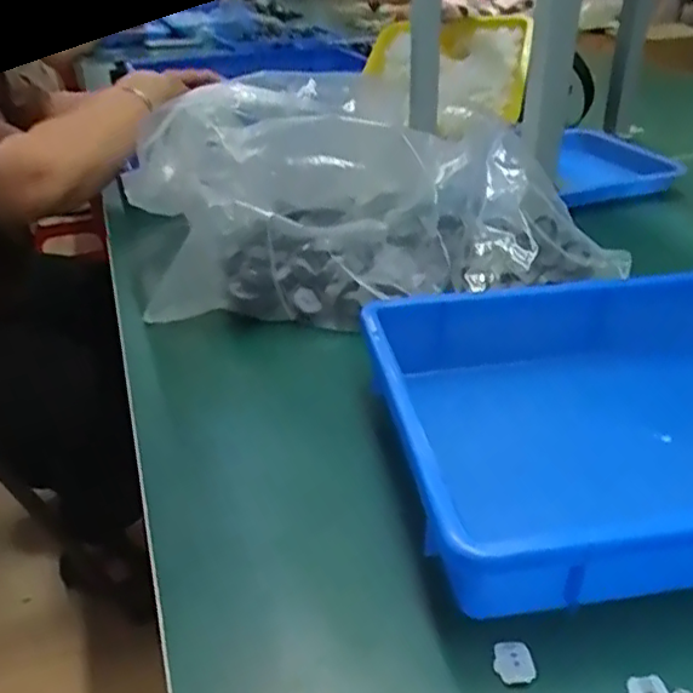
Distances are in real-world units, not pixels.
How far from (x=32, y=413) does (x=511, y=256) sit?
2.640ft

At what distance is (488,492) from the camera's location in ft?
1.718

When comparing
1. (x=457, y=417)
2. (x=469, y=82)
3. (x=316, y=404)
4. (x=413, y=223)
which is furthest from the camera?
(x=469, y=82)

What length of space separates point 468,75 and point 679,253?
1.631 feet

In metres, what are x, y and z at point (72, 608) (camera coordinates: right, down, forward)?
(-0.490, 0.469, 1.276)

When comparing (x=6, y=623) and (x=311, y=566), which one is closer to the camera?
(x=311, y=566)

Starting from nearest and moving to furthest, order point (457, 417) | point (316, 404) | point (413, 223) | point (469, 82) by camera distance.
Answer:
point (457, 417)
point (316, 404)
point (413, 223)
point (469, 82)

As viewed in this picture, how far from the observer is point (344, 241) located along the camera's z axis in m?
0.647

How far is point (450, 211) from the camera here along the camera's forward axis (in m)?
0.610

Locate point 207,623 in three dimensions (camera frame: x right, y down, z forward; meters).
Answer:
(-0.131, 0.262, 0.676)

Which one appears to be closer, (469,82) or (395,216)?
(395,216)

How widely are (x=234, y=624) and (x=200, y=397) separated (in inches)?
8.99

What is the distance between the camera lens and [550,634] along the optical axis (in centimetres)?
35.0

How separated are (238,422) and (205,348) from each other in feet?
0.227

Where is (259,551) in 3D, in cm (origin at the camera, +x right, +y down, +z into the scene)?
(-8.0, 19.0, 66.2)

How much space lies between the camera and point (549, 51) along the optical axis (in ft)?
2.306

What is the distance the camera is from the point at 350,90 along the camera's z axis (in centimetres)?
70.6

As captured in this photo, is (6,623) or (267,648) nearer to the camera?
(267,648)

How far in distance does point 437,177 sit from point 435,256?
2.62 inches

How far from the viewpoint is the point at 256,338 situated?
59.5 centimetres

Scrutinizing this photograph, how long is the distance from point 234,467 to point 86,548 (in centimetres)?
71.2

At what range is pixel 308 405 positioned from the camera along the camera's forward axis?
2.003 feet

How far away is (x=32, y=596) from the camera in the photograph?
1.306 m
